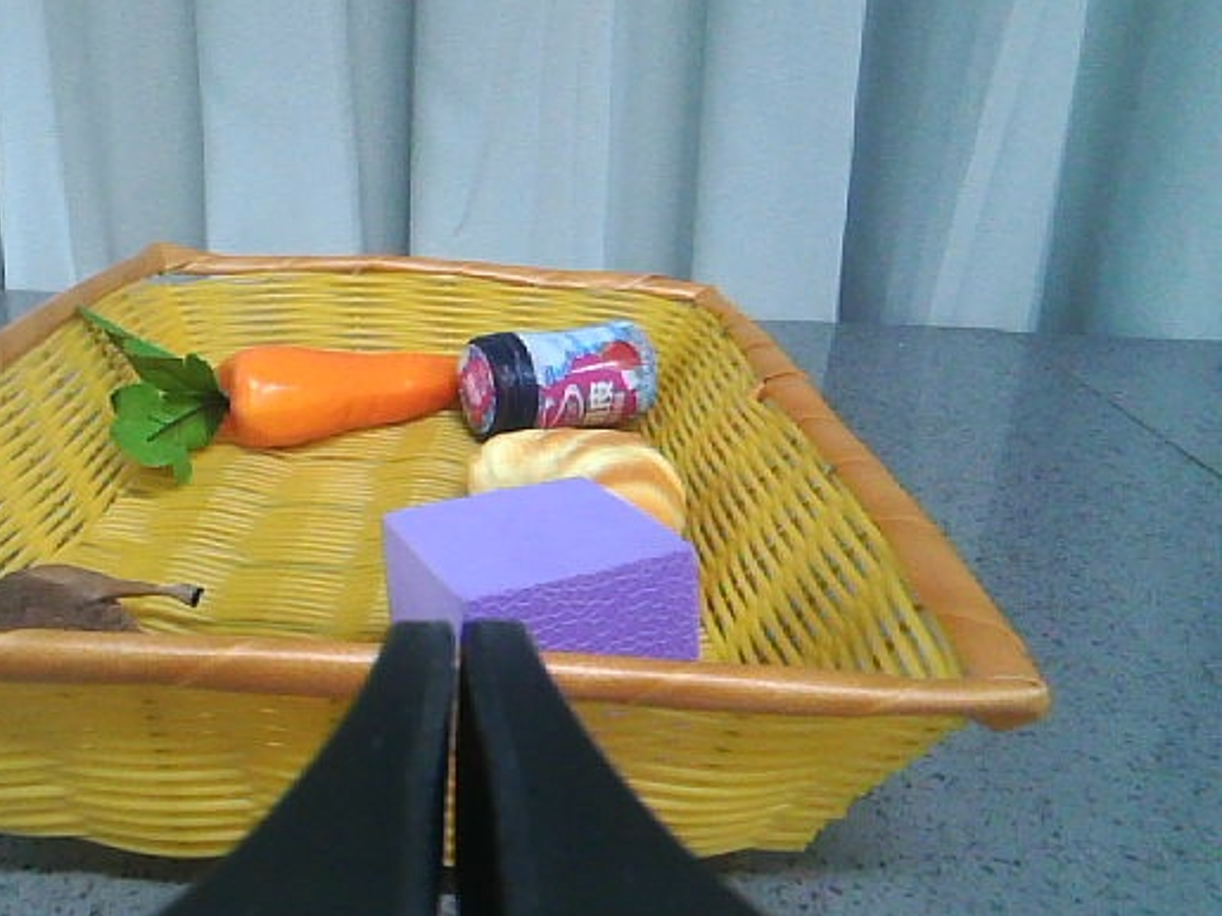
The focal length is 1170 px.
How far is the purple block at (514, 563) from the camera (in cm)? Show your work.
True span: about 7.5 cm
Endpoints: (388, 556), (696, 574)
Span in the image = sqrt((696 - 388)^2 + (574 - 556)^2) = 309 px
Distance from the camera = focal length * true span / span in the image = 1170 * 7.5 / 309 = 28.4 cm
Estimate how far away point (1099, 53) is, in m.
0.70
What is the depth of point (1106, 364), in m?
0.68
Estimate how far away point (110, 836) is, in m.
0.26
